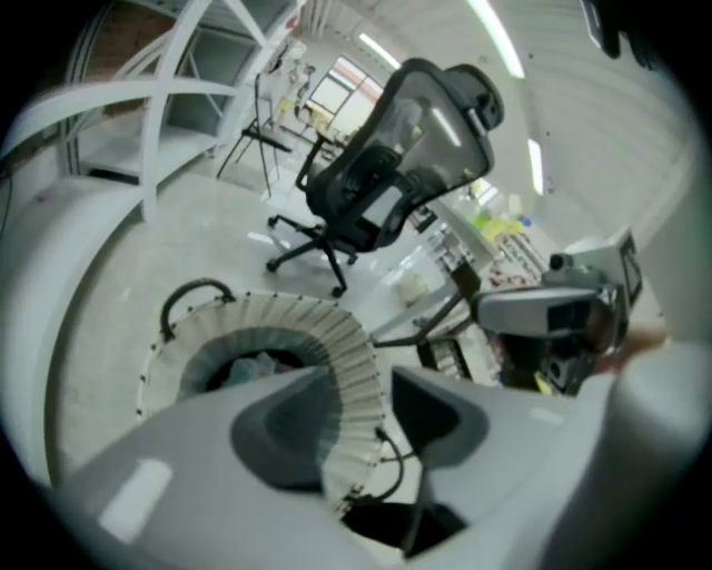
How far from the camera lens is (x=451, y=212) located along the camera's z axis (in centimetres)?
68.9

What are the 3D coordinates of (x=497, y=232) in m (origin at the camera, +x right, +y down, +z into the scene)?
(0.597, -0.221, 0.574)

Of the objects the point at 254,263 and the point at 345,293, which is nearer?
the point at 254,263

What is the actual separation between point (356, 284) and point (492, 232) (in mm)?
847

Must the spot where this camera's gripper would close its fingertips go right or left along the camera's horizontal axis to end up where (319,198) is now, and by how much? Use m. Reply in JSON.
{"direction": "left", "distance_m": 0.141}

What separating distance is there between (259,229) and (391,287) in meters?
1.074

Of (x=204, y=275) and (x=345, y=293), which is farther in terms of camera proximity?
(x=345, y=293)

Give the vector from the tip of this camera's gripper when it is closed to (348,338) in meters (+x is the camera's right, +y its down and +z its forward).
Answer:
(-0.028, 0.075, 0.271)

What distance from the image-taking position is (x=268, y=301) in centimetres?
28.7

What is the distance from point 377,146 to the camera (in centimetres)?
46.6

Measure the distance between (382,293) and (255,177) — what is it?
146.1 centimetres

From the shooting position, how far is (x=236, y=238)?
0.739 meters

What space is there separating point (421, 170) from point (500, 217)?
39.2cm

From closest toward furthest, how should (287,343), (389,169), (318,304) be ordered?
1. (318,304)
2. (287,343)
3. (389,169)

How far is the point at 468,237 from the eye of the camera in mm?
614

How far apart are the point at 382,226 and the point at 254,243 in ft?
2.181

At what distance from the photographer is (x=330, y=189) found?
22.15 inches

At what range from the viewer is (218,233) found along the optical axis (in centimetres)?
68.0

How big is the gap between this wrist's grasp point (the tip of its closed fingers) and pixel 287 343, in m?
0.401

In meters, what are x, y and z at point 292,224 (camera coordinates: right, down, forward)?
(-0.387, -0.354, 0.925)

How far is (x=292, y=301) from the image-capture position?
0.311 metres

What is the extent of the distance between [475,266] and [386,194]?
451 mm

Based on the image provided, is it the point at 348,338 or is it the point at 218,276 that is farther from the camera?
the point at 218,276

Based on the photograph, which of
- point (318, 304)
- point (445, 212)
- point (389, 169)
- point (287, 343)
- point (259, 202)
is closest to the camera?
point (318, 304)

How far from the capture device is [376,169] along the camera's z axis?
21.24 inches

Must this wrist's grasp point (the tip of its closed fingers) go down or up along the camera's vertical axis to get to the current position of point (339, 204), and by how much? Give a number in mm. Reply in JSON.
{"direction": "up", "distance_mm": 362}

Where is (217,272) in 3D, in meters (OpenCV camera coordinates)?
(-0.586, -0.050, 0.583)
